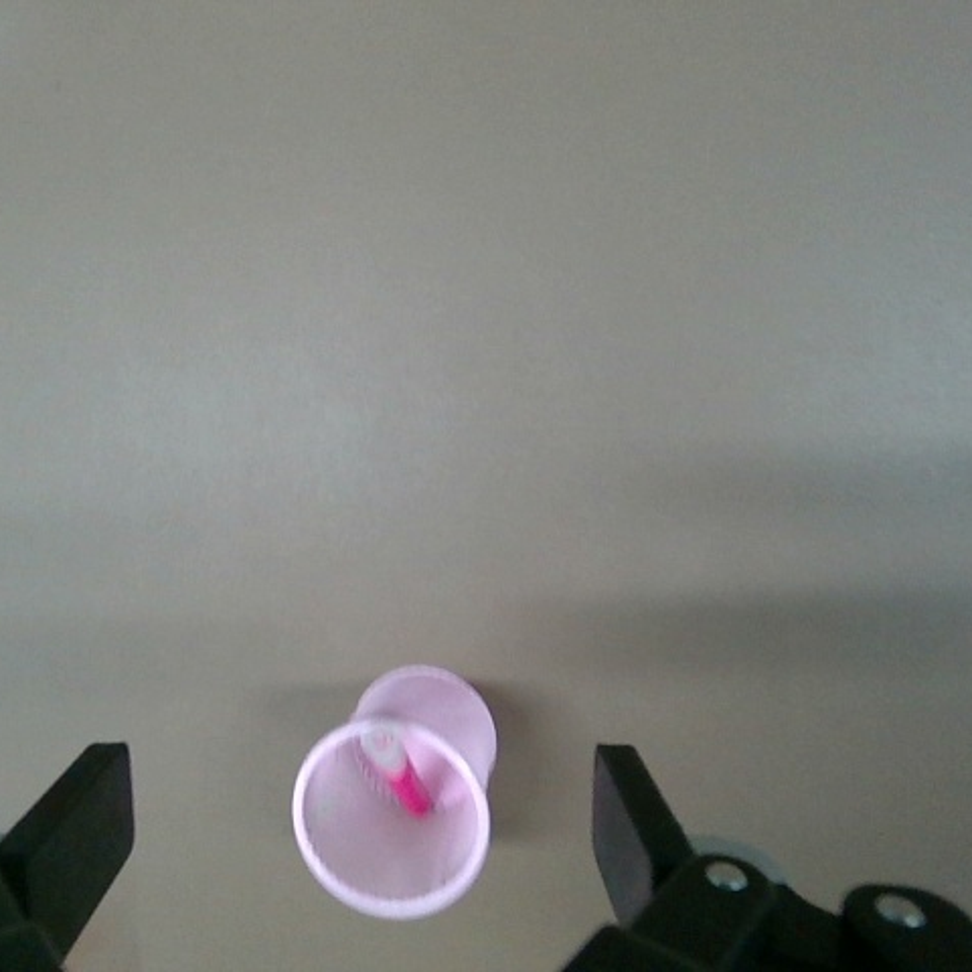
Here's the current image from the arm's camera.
[INFO] range to the pink cup located at (391, 817) from gripper tips (centimeters): 28.5
[INFO] forward distance from the fingertips along the approach axis to the pink marker located at (408, 780) (centimeters): 24.3
[INFO] gripper lateral delta to the pink marker located at (408, 780) (centimeters): right by 0.7
